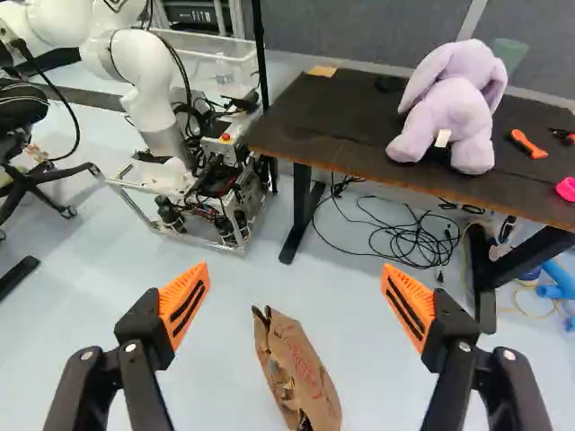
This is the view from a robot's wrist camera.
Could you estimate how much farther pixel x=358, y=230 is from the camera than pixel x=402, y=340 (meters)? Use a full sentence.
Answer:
Compared with pixel x=402, y=340, pixel x=358, y=230 is farther from the lens by 0.314 m.
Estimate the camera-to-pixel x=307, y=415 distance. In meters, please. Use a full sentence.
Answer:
Pixel x=307, y=415 lies at roughly 0.475 m from the camera.
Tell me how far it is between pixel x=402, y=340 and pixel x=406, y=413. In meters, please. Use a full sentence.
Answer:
Going straight from pixel x=402, y=340 to pixel x=406, y=413 covers 0.231 m.
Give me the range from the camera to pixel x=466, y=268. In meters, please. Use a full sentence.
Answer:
The estimated depth of pixel x=466, y=268 from the camera is 1.053 m.
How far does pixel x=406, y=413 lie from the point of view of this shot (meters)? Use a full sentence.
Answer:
Seen from the camera, pixel x=406, y=413 lies at a depth of 0.720 m.
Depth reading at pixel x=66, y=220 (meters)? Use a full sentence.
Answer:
Pixel x=66, y=220 appears at a camera distance of 1.201 m.
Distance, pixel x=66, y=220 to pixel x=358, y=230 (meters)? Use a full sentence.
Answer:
The straight-line distance between pixel x=66, y=220 and pixel x=358, y=230 is 1.657 m.
